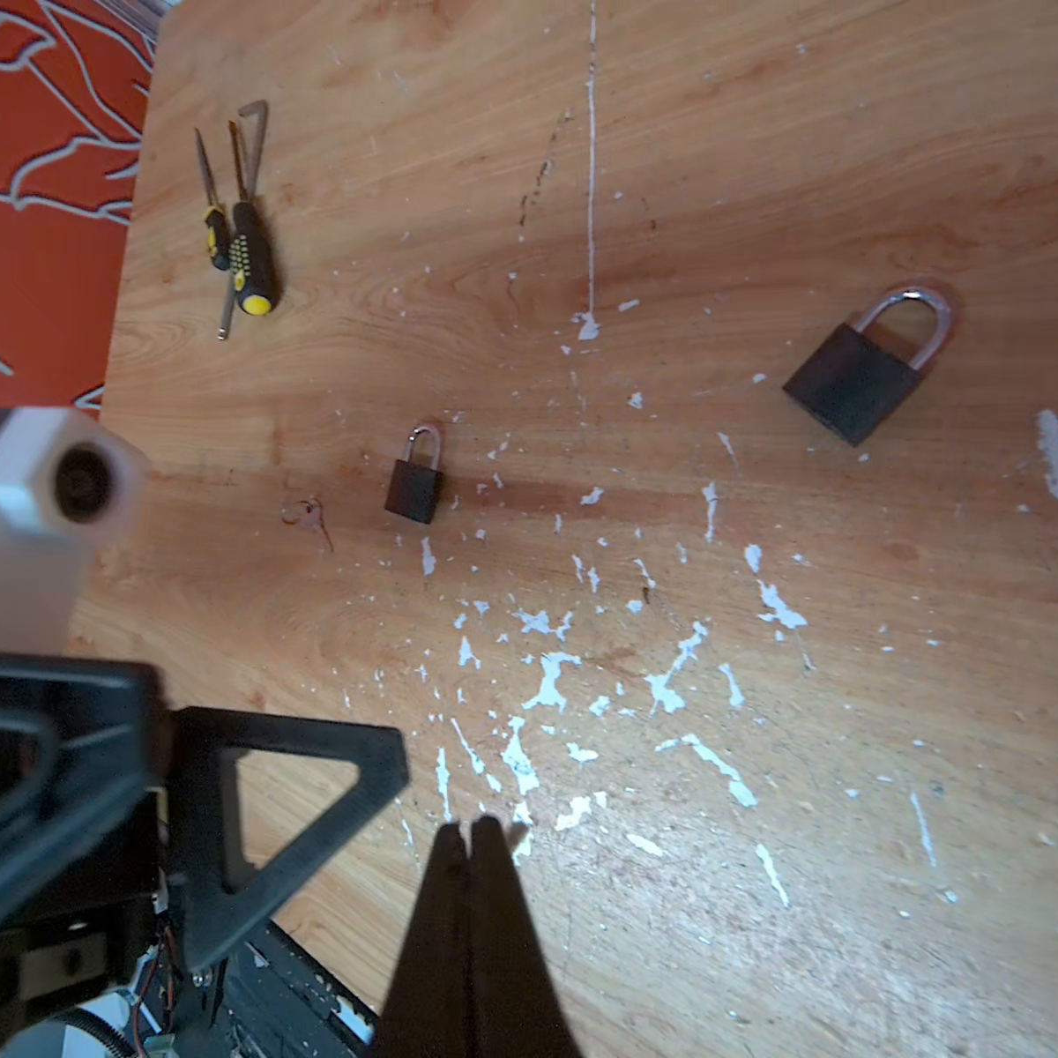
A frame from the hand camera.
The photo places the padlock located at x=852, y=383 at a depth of eight inches.
